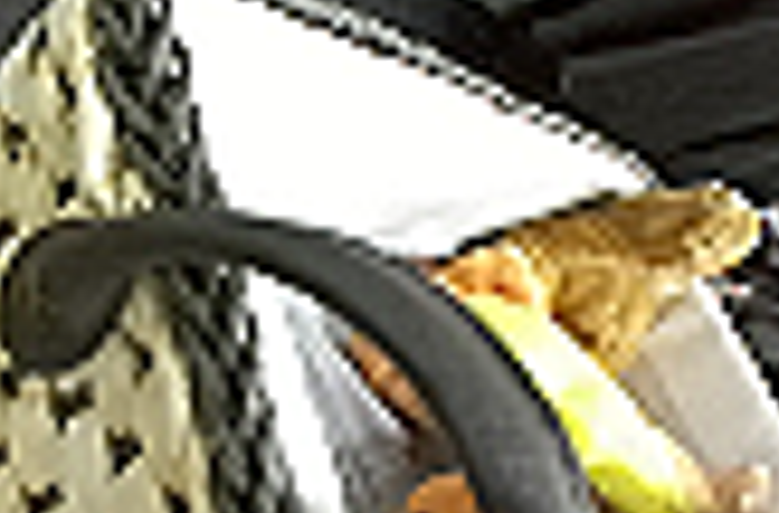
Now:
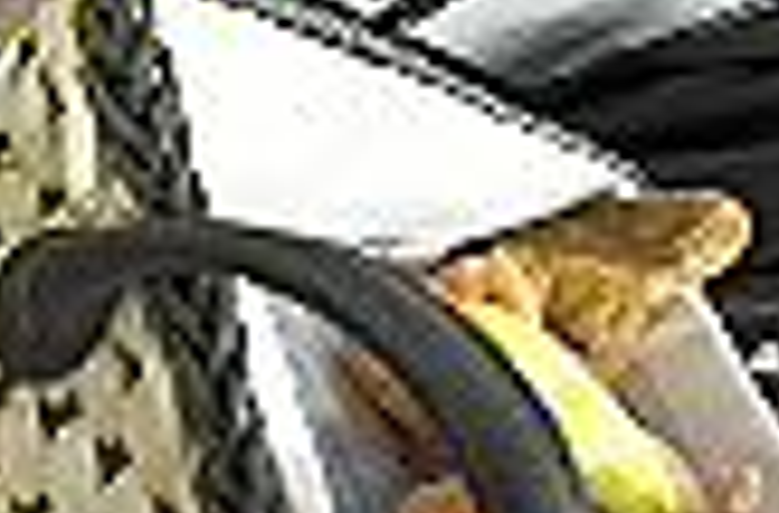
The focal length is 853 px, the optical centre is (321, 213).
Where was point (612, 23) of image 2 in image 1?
out of view
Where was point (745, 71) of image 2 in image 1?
out of view
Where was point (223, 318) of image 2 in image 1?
on the gripper
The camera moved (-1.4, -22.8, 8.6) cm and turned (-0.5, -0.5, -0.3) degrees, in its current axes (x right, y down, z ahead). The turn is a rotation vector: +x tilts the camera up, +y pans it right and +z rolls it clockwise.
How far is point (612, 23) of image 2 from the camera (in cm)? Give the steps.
Match in image 1: out of view, so can't triangulate
Depth by eye ≈ 188.5 cm
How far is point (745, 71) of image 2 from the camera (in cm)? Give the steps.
Match in image 1: out of view, so can't triangulate
Depth by eye ≈ 152.6 cm
